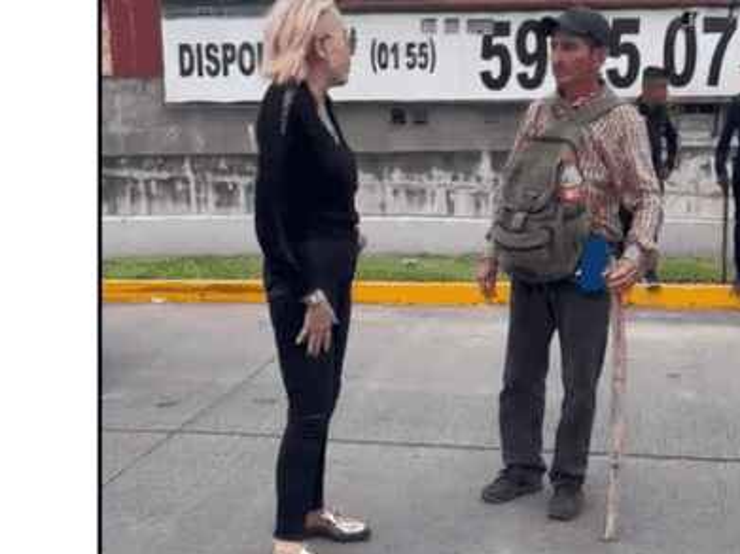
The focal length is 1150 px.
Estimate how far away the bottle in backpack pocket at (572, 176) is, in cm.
425.4
